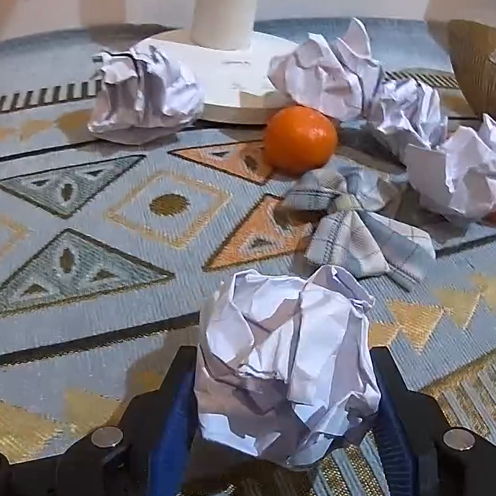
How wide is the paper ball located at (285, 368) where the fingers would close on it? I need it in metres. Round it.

0.04 m

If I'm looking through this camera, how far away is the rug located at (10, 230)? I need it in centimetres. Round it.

17 cm

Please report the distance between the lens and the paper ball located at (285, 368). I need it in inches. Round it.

4 in

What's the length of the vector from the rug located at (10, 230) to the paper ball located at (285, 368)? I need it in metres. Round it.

0.15 m

